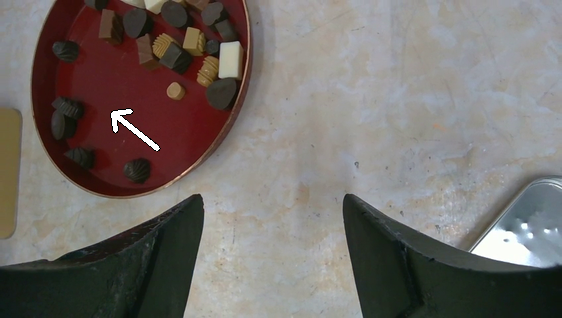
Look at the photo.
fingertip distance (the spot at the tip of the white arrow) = 11.5 in
